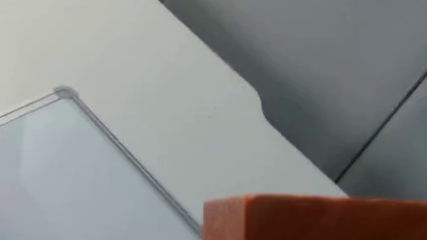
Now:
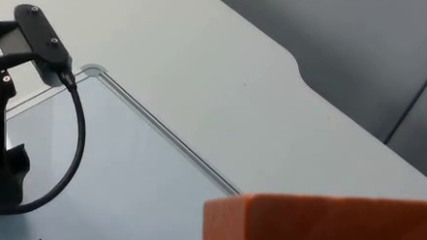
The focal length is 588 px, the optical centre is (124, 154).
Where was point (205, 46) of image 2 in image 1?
[175, 78]
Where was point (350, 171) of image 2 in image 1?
hidden
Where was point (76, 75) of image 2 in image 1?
[49, 95]
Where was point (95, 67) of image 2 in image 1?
[67, 89]
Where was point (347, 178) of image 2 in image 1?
hidden
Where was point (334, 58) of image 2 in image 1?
[295, 98]
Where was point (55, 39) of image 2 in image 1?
moved
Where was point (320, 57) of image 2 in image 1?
[282, 96]
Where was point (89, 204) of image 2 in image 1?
[51, 225]
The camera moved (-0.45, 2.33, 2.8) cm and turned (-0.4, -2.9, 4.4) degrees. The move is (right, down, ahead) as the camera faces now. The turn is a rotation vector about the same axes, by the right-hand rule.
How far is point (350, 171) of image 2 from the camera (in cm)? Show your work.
Match in image 1: hidden, so can't triangulate
Depth ≈ 65.5 cm
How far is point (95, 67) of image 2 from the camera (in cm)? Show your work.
Match in image 1: (67, 89)
Lens distortion: small
Without the rotation = (67, 89) rotated by (0.4, 2.9, -4.4) degrees = (92, 89)
Shift in y = 89 - 67 = 22 px
Pixels from centre = 89 - 154 = -65 px
Depth = (focal length * move down - pixels from centre * move ahead) / shift = (588 * 2.33 - (-65) * 2.8) / 22 = (1370.04 - (-182)) / 22 = 1552.04 / 22 = 70.5 cm
